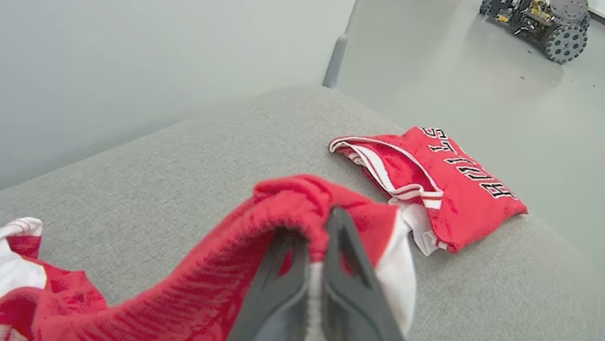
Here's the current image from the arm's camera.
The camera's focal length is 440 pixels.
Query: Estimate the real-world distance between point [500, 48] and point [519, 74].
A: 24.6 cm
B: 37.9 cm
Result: A: 24.6 cm
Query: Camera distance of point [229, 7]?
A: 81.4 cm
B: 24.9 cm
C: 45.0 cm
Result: A: 81.4 cm
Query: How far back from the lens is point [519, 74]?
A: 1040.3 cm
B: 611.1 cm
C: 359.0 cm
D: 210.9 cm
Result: D: 210.9 cm
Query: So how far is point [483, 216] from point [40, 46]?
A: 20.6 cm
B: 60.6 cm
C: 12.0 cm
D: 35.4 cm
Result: B: 60.6 cm
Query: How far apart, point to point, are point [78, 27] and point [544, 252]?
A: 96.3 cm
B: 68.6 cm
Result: B: 68.6 cm
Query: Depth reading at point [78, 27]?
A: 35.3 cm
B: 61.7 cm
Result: B: 61.7 cm
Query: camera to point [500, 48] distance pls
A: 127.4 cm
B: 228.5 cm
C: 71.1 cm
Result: B: 228.5 cm
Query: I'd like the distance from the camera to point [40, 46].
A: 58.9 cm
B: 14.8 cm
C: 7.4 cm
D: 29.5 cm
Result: A: 58.9 cm
